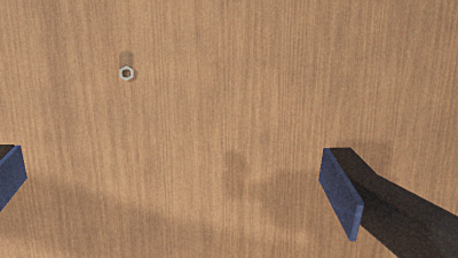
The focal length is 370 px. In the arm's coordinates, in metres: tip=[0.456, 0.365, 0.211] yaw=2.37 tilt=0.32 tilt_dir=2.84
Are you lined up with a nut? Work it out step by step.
Nut: at (127, 77)
Going straight down, the gripper lands at: (122, 69)
Offset right in the picture ≈ 0.004 m
Offset up in the picture ≈ -0.009 m
Picture right, in the arm's axes = (cos(yaw), sin(yaw)) = (cos(2.37), sin(2.37)) = (-0.717, 0.697)
Picture up, in the arm's axes = (-sin(yaw), cos(yaw)) = (-0.697, -0.717)
Move = offset right · picture right + offset up · picture up = 0.004 · (-0.717, 0.697) + (-0.009) · (-0.697, -0.717) = (0.003, 0.009) m
New position = tip + move = (0.456, 0.365) + (0.003, 0.009) = (0.459, 0.374) m
Length of the move = √(0.003² + 0.009²) = 0.009 m
Lined up (within 0.02 m)? 0.009 < 0.02, so yes
